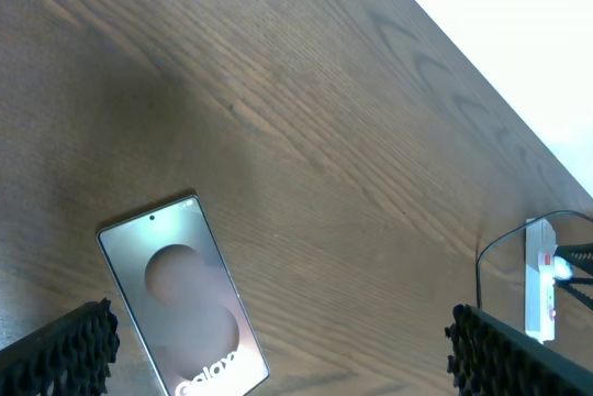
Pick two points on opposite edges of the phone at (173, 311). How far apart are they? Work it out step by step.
Real span ≈ 7.6 cm
Opposite edges: (137, 327), (234, 286)
Span in pixels = sqrt((234 - 137)^2 + (327 - 286)^2) = 105 px
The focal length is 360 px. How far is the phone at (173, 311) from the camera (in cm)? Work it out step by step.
Depth = focal length * real span / span in pixels = 360 * 7.6 / 105 = 26.1 cm
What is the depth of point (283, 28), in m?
0.374
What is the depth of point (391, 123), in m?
0.456
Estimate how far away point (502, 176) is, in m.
0.618
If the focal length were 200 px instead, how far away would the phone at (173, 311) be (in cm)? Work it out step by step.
Depth = focal length * real span / span in pixels = 200 * 7.6 / 105 = 14.5 cm
